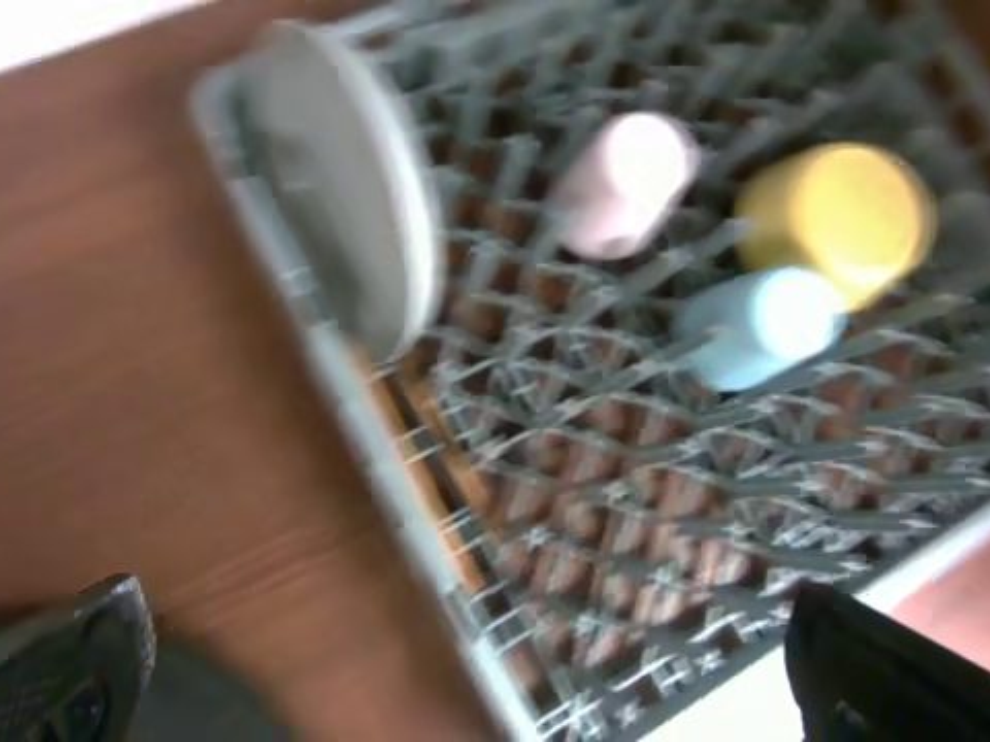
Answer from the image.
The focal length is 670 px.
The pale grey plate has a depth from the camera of 39.5 cm.
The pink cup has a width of 7.0 cm.
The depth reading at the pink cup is 39.9 cm.
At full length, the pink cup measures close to 10.4 cm.
